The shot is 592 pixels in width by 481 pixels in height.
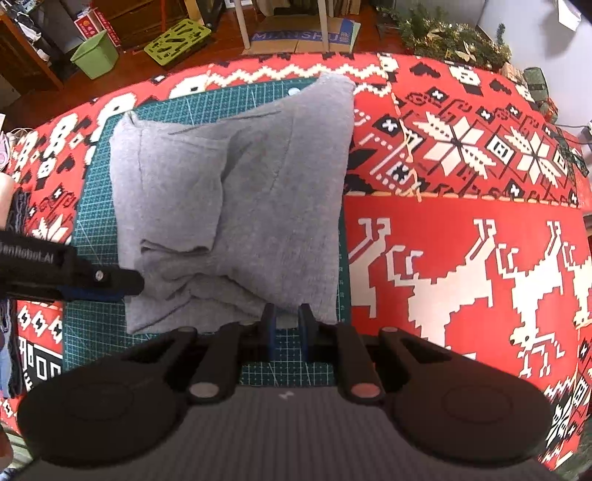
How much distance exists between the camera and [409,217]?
0.218m

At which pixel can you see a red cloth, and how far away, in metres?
(463, 229), 0.208 metres

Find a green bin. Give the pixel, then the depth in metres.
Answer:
(95, 55), 0.983 metres

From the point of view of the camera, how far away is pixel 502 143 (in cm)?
22.7

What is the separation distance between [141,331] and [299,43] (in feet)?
4.058

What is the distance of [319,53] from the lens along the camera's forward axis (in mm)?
291

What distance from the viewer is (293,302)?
7.24 inches

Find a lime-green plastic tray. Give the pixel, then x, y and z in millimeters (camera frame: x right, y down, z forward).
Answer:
[177,36], at (-542, -1040, 1014)

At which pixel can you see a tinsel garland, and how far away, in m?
(455,40), 0.822 m

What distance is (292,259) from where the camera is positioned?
189 millimetres

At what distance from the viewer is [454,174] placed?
0.223 metres

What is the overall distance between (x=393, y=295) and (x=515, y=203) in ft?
0.570

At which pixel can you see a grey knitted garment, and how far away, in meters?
[236, 191], 0.210 meters

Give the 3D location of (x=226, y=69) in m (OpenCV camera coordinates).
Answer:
(-0.074, -0.225, 0.298)

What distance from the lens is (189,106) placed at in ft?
0.929

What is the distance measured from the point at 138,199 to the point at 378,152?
0.750 feet

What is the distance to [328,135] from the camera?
21.1 cm

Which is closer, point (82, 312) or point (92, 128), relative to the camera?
point (82, 312)

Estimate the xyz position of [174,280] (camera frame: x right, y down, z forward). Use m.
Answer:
(-0.084, 0.029, 0.199)

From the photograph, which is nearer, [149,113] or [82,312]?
[82,312]

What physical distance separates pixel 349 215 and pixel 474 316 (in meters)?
0.142

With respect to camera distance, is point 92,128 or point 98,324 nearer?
point 98,324
